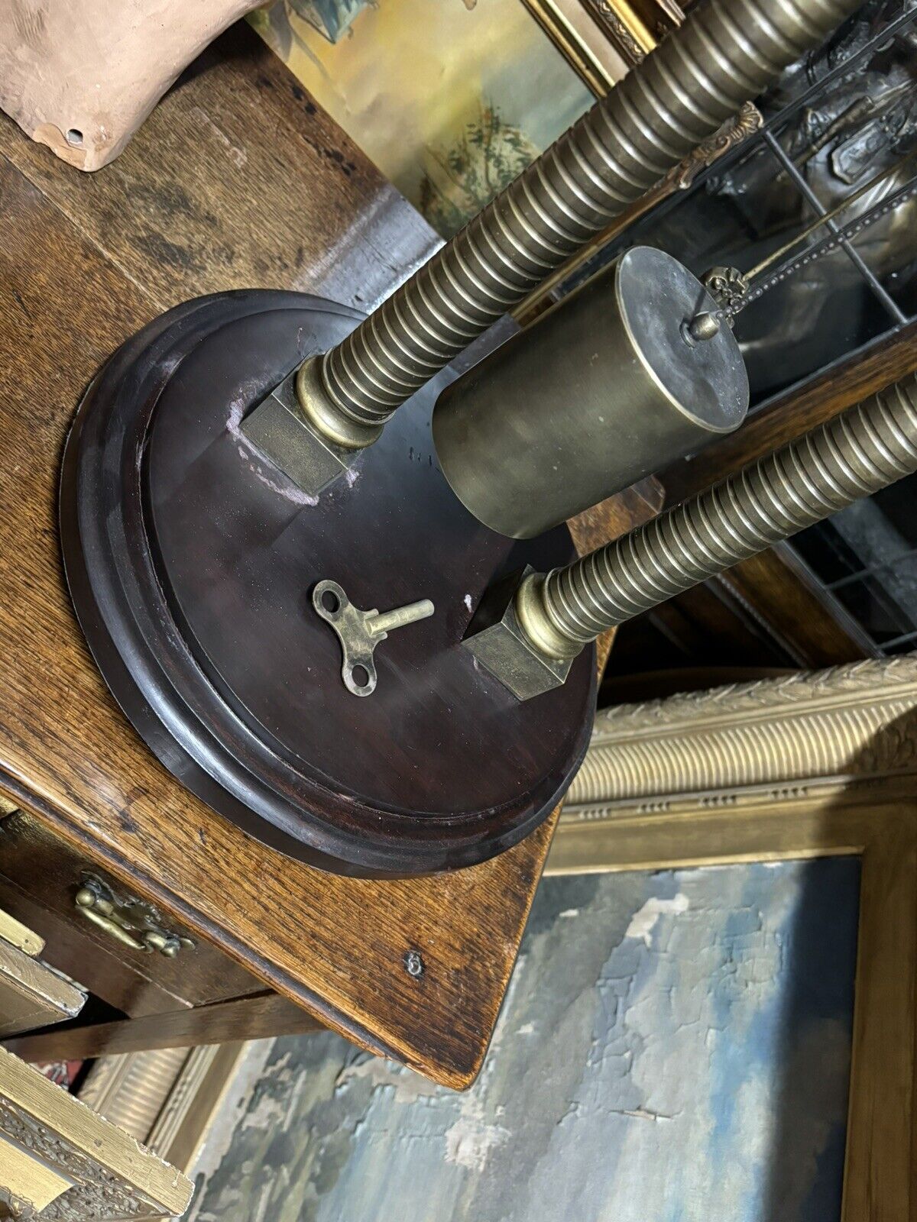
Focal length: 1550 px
1. what depth is pixel 670,326 at
19.2 inches
2. how far is it the brass cylindrical weight at 590,397 to the brass winding key at 362,631
4.9 inches
3. How far do you reckon pixel 800,181 is from the round wooden clock base at 256,623?
14.3 inches
